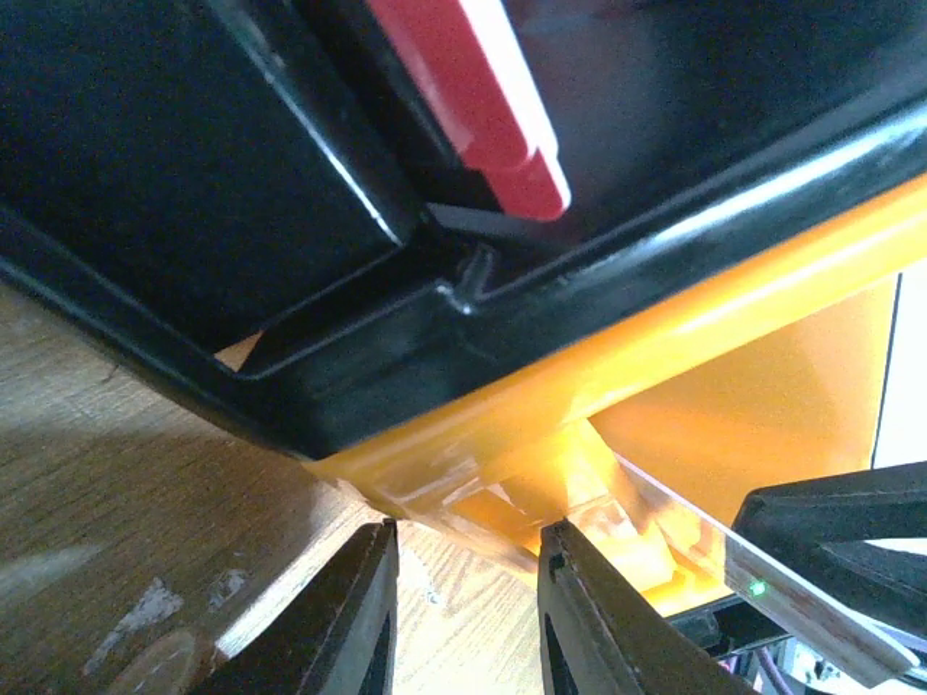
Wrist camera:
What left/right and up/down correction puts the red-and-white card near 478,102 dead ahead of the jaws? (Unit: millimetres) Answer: right: 0, then up: 71
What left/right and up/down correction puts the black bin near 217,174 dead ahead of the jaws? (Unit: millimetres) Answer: left: 15, then up: 67
